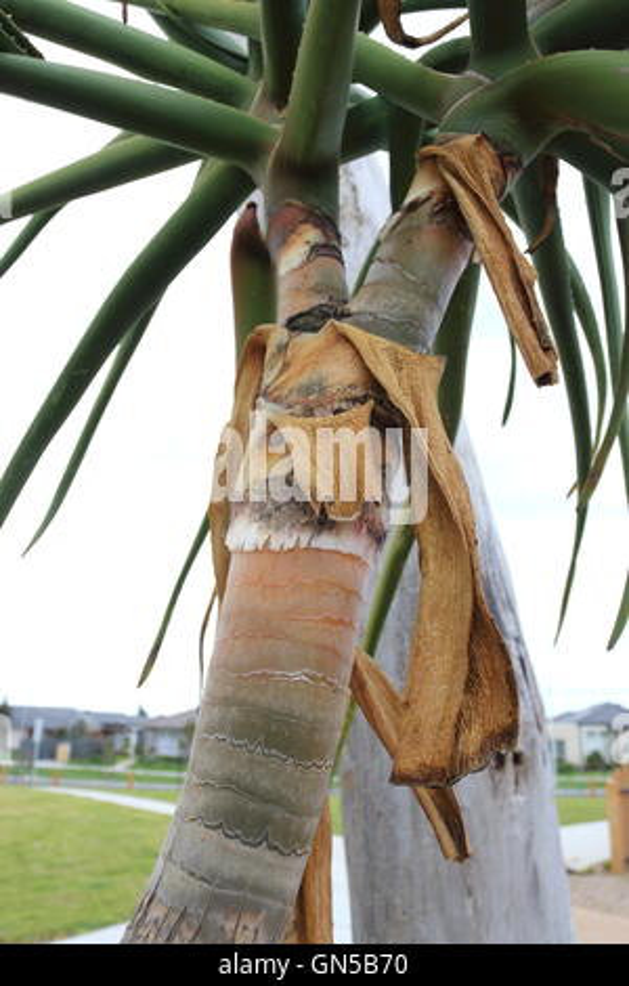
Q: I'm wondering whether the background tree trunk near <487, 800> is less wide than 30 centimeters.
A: No.
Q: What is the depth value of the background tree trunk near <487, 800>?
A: 133.4 inches.
